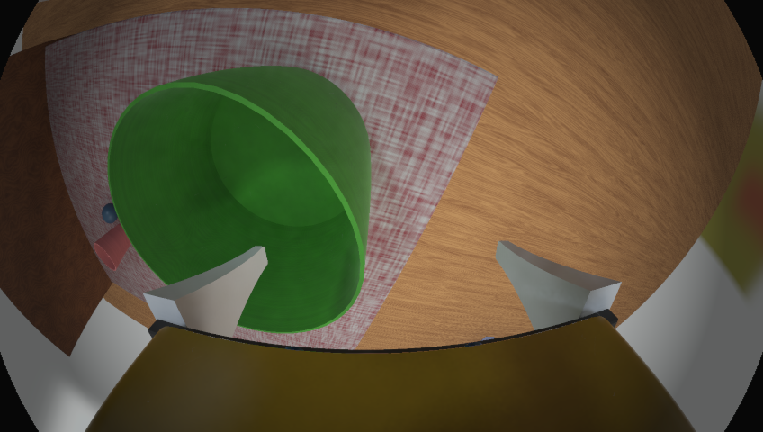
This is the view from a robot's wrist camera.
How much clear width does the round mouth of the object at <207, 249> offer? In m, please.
0.201 m
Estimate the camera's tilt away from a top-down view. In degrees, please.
36 degrees
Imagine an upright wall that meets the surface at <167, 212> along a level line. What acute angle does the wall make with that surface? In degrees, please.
1 degree
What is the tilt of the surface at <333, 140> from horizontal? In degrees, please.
89 degrees
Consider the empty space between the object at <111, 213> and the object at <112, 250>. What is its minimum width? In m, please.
0.023 m
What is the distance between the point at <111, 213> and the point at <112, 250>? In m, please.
0.073 m
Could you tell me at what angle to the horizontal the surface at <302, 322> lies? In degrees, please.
90 degrees
